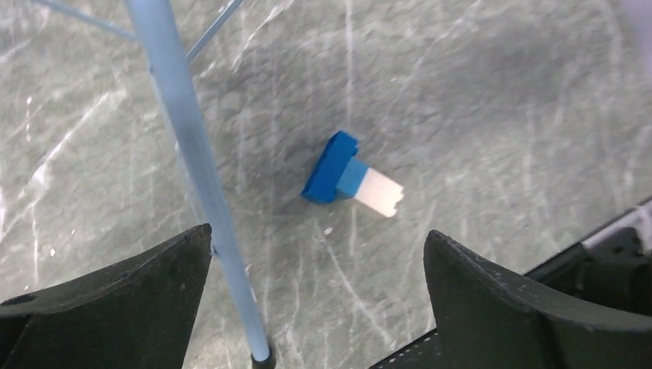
Query: what is distance of the spot at pixel (33,104) to the camera
Round it.
Result: It's roughly 29 cm from the lens.
Query: Range to the spot at pixel (402,230)? Round it.
Result: Close to 37 cm.
Query: Let me know whether the spot at pixel (388,163) is farther from the camera than 89 cm. Reply YES or NO.
Result: NO
Query: Is the spot at pixel (63,83) further away from the camera than the spot at pixel (192,287)? Reply YES or NO.
Result: YES
Query: Can you tell how far the spot at pixel (227,89) is from the camera? Round it.
Result: It's 34 cm away.
Query: I'd like the distance from the camera to the spot at pixel (401,347). Round it.
Result: 35 cm from the camera.
